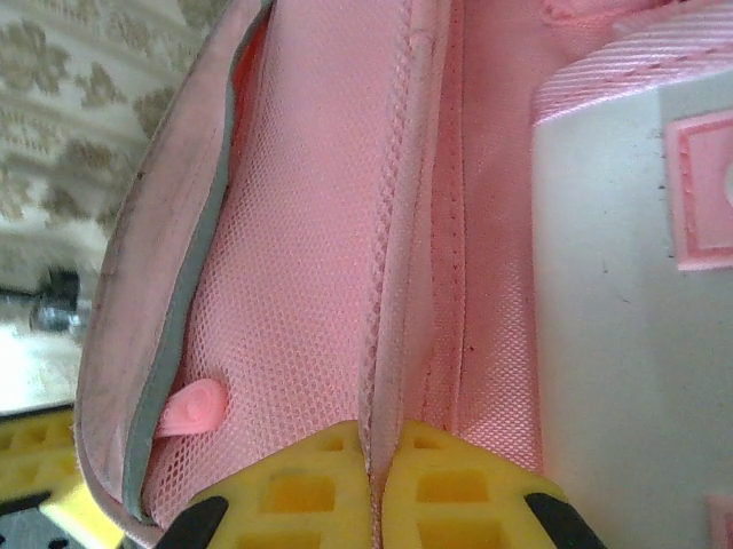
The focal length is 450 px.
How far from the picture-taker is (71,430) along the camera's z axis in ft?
0.528

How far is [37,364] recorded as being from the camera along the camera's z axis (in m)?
0.538

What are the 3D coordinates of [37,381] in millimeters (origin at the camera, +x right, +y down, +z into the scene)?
(-410, 133, 545)

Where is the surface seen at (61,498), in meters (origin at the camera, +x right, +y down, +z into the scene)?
(-0.098, 0.071, 0.140)

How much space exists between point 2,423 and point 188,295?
0.097m

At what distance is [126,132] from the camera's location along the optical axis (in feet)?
1.683

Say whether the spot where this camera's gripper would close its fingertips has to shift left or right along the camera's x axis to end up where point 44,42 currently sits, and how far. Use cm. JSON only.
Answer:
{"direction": "left", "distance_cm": 32.6}

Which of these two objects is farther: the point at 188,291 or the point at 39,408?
the point at 39,408

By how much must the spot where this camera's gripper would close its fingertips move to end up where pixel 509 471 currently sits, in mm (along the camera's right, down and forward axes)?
(20, -5, -25)

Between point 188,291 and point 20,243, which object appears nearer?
point 188,291

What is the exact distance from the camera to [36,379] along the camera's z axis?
54.3 cm

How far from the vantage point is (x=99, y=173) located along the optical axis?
51.0 cm

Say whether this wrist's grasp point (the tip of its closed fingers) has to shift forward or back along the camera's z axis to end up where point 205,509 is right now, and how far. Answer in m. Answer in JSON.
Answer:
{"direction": "back", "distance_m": 0.033}

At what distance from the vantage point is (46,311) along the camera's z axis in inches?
15.67

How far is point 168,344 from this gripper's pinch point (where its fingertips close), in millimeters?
74

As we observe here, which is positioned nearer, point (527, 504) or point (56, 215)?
point (527, 504)

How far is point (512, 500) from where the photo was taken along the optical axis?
0.061 meters

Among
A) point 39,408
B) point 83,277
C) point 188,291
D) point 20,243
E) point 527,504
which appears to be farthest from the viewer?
point 20,243

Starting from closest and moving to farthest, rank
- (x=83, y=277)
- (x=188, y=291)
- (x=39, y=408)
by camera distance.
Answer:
(x=188, y=291) < (x=39, y=408) < (x=83, y=277)

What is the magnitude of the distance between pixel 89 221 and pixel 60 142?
9.2cm

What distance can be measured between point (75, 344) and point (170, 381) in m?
0.533

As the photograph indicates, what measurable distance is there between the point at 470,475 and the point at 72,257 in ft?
1.921

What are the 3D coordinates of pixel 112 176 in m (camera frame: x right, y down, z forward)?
(-0.301, -0.114, 0.520)

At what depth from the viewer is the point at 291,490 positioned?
0.234 feet

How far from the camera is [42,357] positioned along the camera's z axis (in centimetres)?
54.0

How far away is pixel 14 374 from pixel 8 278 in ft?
0.403

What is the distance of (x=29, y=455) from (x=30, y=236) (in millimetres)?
439
